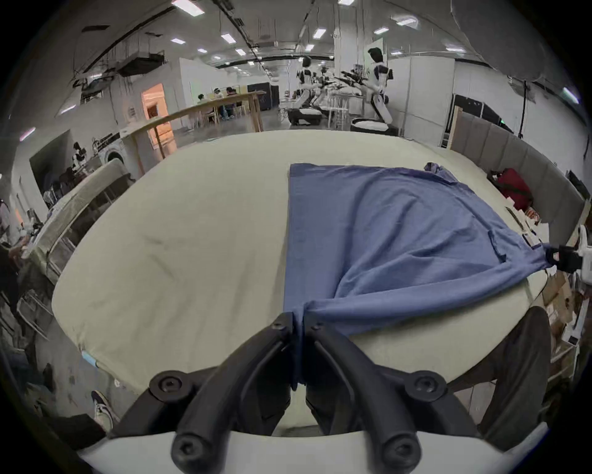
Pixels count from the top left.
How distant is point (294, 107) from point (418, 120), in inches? That's roughly 95.3 in.
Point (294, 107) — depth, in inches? Maybe 118.1 in.
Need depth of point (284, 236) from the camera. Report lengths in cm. Depth: 26.8 cm.
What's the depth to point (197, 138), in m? I'd estimate 3.760 m.
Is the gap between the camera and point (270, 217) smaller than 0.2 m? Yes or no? No.
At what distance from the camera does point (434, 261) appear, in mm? Around 192 mm.
